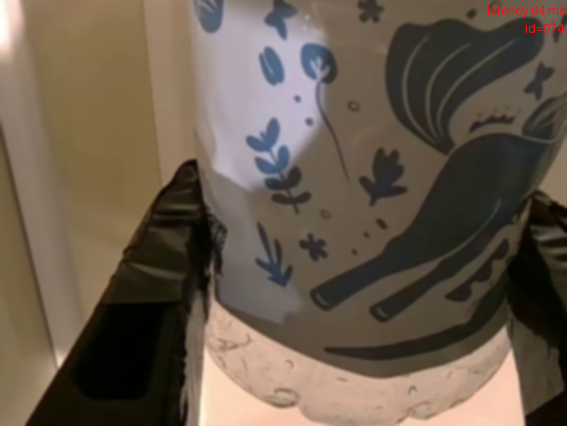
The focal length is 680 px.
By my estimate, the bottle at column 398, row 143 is 8.7 cm from the camera.
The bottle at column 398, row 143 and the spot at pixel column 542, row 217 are 4.4 cm apart.
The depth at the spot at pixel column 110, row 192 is 19.4 cm.
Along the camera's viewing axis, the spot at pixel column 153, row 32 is 19.8 cm out.
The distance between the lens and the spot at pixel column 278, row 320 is 10.8 cm.
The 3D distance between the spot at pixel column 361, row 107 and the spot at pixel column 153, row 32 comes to 12.7 cm.
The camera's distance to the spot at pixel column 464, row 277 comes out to 10.1 cm.
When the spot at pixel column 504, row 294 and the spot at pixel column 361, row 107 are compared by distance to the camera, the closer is the spot at pixel column 361, row 107.
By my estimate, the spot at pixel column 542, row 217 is 11.8 cm from the camera.
